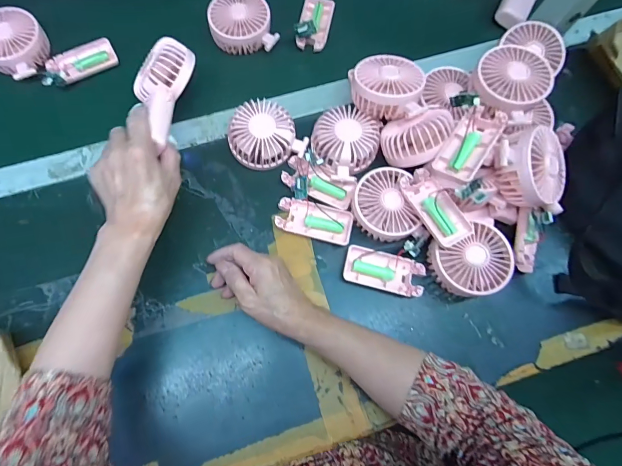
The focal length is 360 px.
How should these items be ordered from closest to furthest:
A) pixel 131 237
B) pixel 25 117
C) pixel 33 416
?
pixel 33 416 → pixel 131 237 → pixel 25 117

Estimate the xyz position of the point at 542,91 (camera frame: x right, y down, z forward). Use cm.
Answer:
(27.1, -16.9, 45.7)

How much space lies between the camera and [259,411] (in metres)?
0.392

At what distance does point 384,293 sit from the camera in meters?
0.443

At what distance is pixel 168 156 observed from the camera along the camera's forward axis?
0.372 metres

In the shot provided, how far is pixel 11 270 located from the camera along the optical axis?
40.4 centimetres

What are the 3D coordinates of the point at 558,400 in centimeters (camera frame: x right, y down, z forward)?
(90.0, 61.8, 142.3)

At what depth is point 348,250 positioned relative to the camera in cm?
44.8

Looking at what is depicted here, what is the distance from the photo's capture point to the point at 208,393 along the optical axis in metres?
0.391

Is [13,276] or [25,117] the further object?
[25,117]

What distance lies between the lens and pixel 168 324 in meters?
0.406

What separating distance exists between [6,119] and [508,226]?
122.0 cm

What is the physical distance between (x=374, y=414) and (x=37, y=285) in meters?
0.420

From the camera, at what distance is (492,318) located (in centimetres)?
45.4

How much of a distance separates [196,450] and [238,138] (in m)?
0.361

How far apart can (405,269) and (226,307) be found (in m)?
0.223

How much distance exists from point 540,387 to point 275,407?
56.16 inches

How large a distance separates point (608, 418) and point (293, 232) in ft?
4.868

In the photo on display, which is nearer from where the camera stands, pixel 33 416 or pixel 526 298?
pixel 33 416

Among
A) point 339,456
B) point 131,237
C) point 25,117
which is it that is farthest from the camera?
point 25,117

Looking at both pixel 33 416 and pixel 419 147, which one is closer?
pixel 33 416

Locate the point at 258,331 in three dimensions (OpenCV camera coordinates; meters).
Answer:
(-0.064, 0.115, 0.417)

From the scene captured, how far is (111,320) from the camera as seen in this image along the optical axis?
0.295m
